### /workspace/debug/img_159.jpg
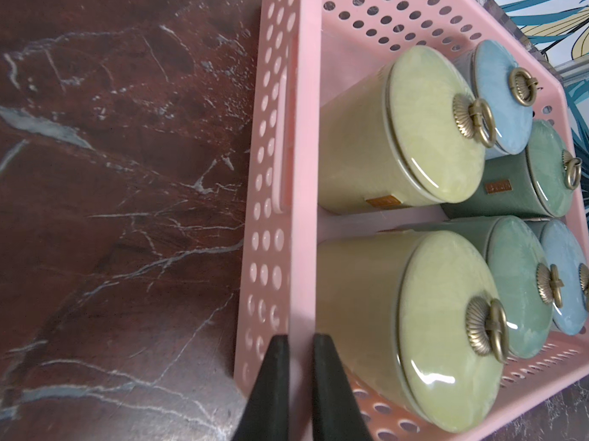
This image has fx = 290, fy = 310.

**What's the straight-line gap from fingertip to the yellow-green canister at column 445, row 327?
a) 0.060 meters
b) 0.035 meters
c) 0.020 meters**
a

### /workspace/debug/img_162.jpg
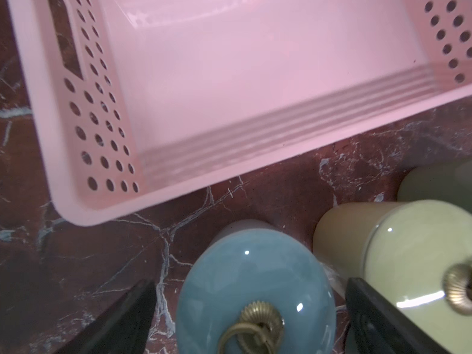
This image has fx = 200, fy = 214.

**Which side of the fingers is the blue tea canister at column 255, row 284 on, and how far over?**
right: 0.002 meters

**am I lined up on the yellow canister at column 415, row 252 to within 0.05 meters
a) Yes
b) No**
b

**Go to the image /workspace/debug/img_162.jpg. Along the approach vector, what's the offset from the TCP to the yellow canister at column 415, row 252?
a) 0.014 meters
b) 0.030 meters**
a

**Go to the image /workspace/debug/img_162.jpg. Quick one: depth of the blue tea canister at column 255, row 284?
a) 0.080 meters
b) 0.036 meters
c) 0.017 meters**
a

